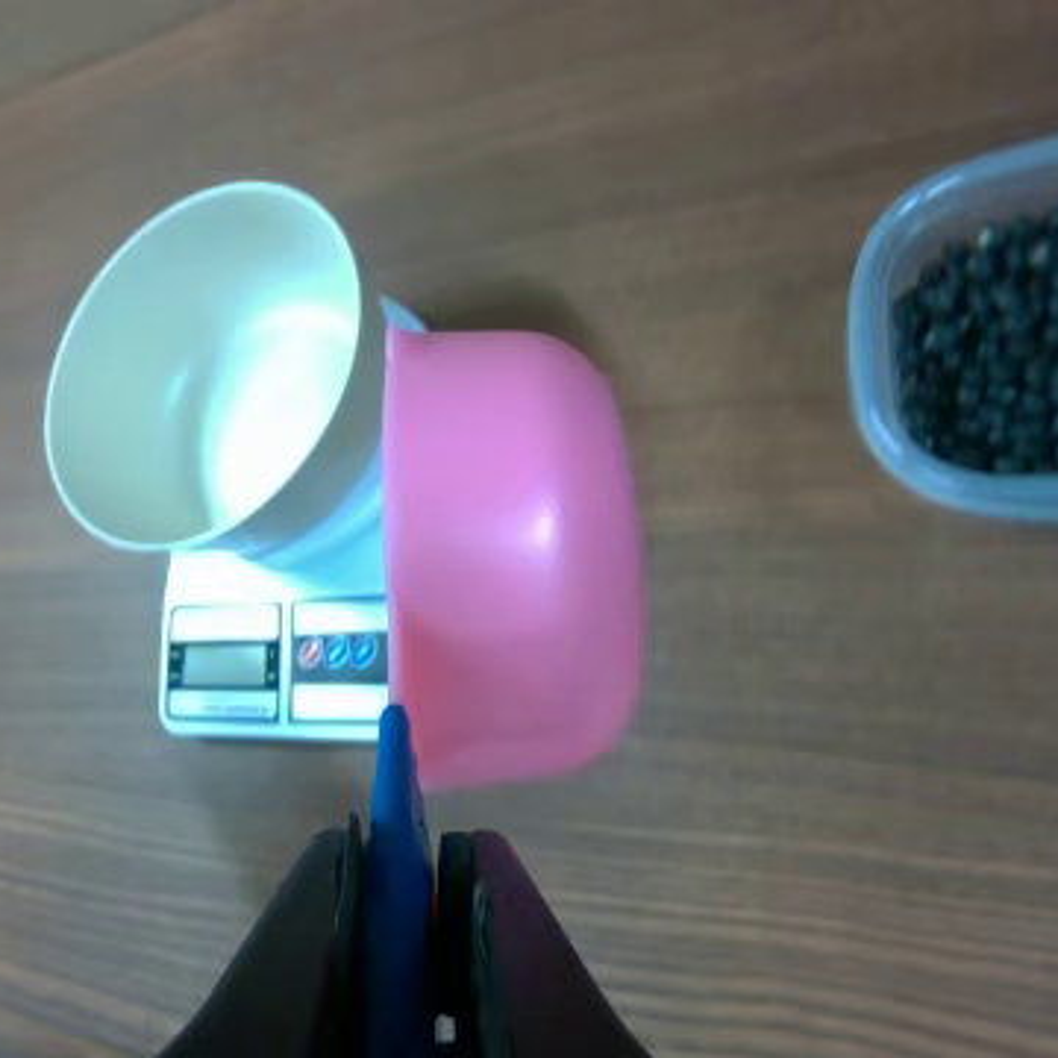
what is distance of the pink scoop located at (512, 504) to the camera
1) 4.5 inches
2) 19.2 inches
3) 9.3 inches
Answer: 1
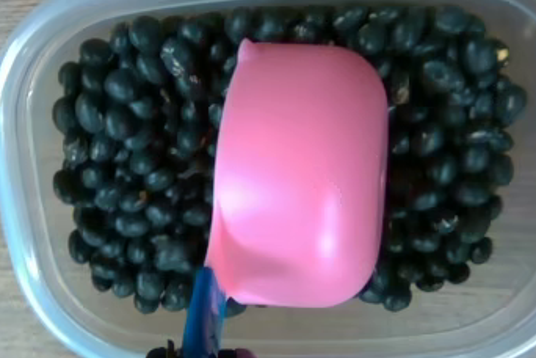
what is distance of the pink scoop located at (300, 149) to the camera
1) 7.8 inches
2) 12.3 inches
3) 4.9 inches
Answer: 3
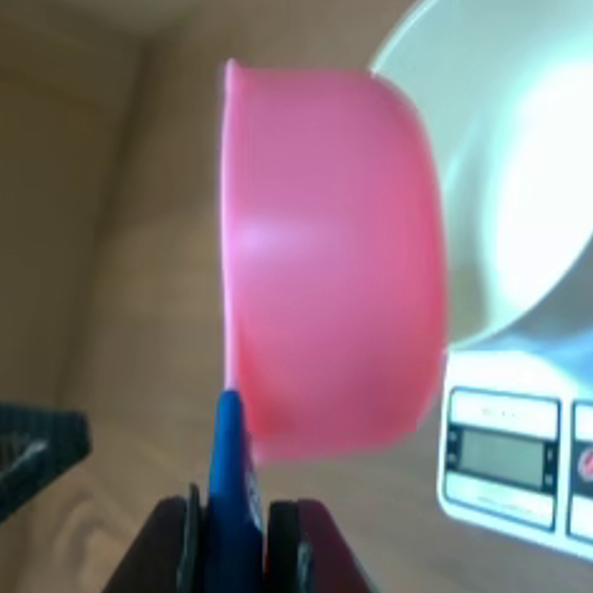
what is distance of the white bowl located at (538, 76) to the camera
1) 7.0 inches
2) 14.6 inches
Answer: 2
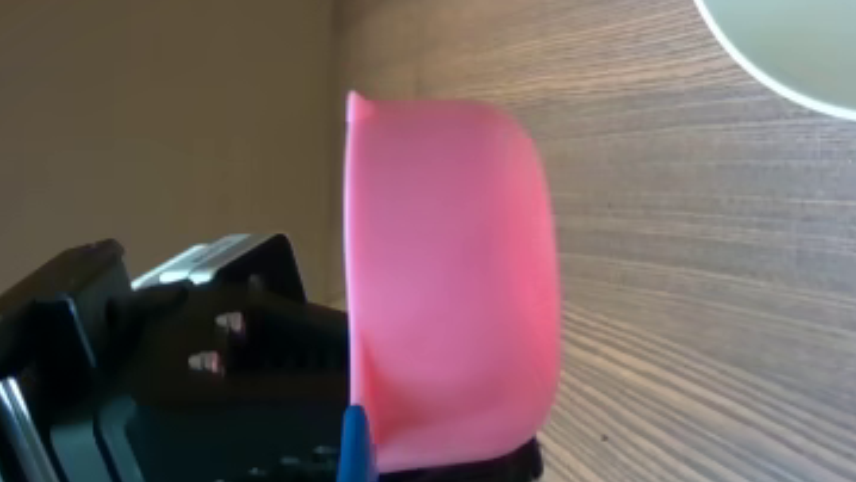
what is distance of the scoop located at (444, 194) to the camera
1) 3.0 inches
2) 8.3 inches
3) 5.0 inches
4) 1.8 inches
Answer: 3
